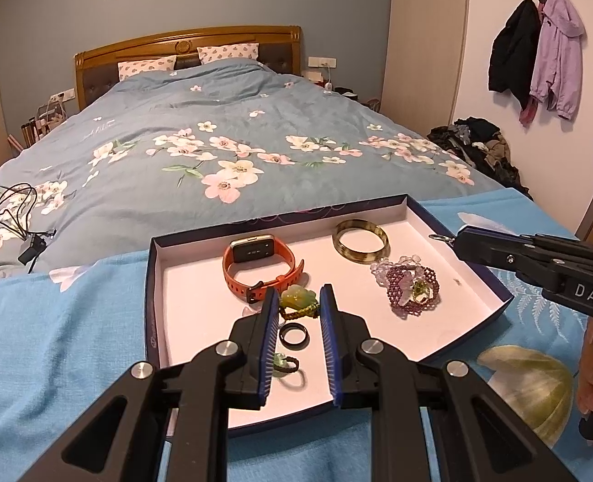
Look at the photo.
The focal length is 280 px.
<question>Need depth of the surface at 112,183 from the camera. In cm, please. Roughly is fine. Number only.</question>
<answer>46</answer>
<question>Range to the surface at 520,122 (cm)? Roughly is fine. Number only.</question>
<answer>114</answer>
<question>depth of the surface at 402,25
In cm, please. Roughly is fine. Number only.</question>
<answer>175</answer>
